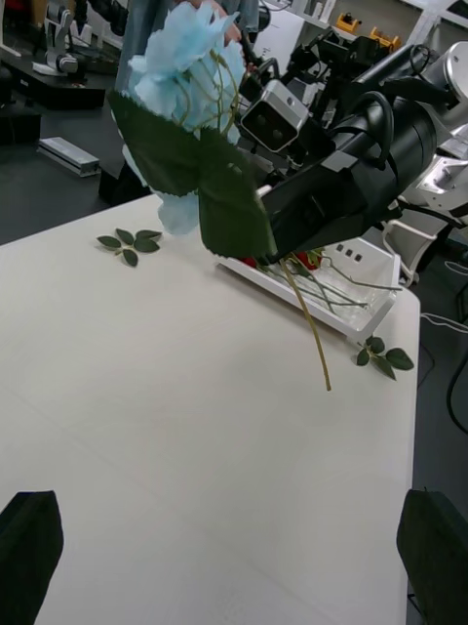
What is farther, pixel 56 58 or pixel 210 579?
pixel 56 58

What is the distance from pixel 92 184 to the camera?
2.496m

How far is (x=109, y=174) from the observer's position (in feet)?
7.600

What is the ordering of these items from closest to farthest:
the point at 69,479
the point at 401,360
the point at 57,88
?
the point at 69,479 < the point at 401,360 < the point at 57,88

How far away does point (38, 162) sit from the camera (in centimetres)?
246.4

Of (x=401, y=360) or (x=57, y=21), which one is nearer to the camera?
(x=401, y=360)

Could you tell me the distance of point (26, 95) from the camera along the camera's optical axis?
3.314 meters

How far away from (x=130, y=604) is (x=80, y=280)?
45.2cm

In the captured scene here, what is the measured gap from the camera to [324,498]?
471 mm

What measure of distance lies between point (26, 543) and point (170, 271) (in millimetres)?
658

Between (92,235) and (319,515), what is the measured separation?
0.602 m

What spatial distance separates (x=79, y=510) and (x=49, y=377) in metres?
0.168

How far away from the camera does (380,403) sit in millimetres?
644

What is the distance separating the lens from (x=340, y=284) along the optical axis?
36.01 inches

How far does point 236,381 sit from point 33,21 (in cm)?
610.3

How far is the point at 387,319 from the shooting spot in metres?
0.883

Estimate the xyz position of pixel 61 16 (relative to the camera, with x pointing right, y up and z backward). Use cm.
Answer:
(-144.8, 253.0, -322.4)

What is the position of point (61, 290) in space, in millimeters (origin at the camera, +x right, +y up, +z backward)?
(-262, 34, -587)

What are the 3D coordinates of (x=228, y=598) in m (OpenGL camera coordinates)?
(-0.003, -0.268, -0.355)

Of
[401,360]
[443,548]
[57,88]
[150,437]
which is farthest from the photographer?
[57,88]

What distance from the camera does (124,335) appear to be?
562mm

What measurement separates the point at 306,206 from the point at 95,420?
336 mm

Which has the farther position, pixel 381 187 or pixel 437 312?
pixel 437 312
